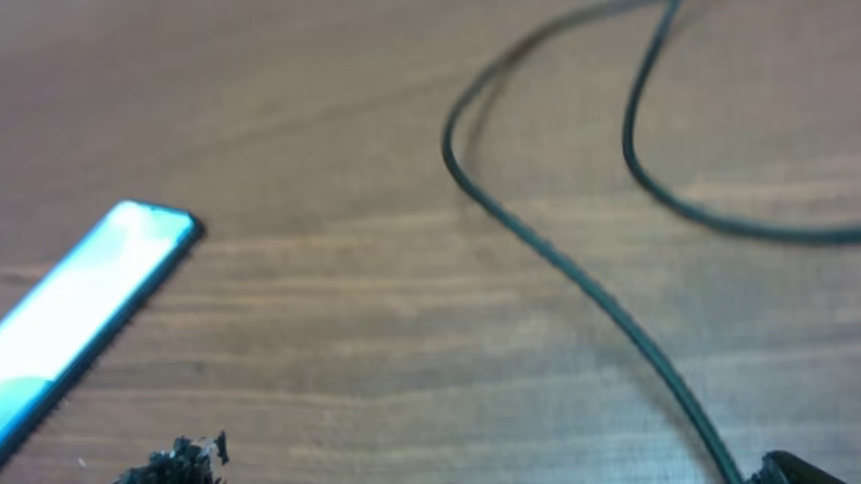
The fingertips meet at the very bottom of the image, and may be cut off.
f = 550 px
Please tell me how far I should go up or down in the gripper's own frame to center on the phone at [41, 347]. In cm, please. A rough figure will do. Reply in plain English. For the arm to point straight at the phone at [41, 347], its up/down shift in the gripper's own frame is 7 cm down.
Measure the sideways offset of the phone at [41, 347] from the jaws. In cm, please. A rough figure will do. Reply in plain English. Seen from the wrist camera, the phone at [41, 347] is offset from the fingertips by 22 cm left.
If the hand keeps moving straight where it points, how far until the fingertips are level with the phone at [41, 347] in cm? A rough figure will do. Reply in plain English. Depth-wise, along the approach, the phone at [41, 347] lies in front of the fingers by 15 cm.
